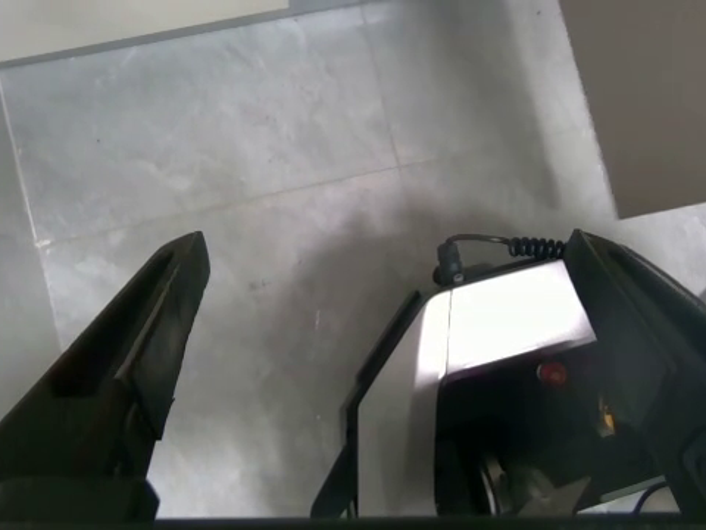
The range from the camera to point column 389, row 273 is 774 mm.
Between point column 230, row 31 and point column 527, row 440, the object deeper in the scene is point column 230, row 31.
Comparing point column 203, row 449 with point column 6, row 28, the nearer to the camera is point column 6, row 28.
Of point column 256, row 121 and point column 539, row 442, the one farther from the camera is point column 256, row 121.
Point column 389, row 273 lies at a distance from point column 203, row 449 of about 397 mm.
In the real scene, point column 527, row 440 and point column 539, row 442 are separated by 13 mm, point to point.
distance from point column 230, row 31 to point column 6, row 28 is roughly 300 mm
